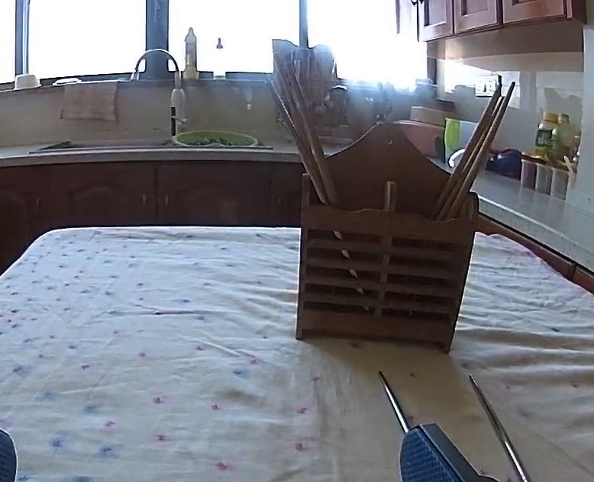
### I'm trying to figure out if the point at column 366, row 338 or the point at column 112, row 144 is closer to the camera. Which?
The point at column 366, row 338 is closer.

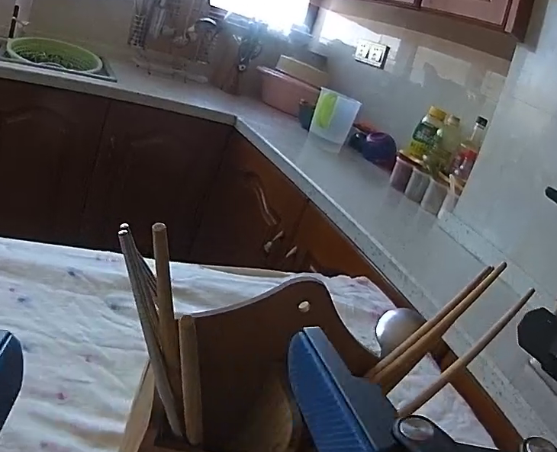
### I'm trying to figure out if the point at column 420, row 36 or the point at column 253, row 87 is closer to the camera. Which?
The point at column 420, row 36 is closer.

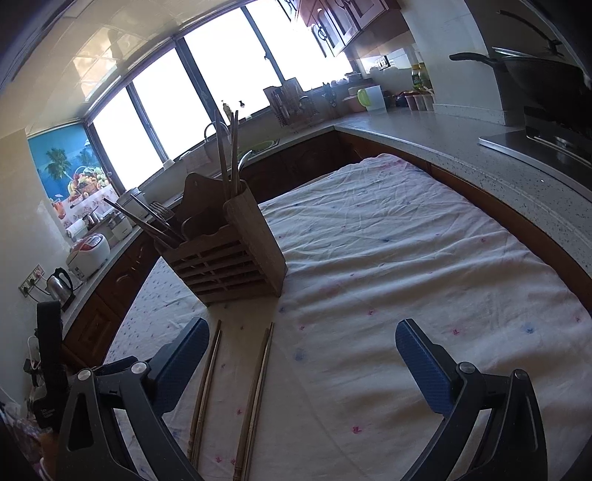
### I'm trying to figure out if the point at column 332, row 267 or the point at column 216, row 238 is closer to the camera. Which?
The point at column 216, row 238 is closer.

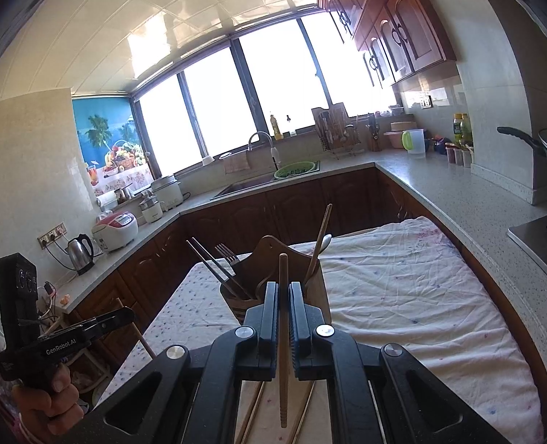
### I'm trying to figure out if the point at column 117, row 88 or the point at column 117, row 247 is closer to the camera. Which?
The point at column 117, row 247 is closer.

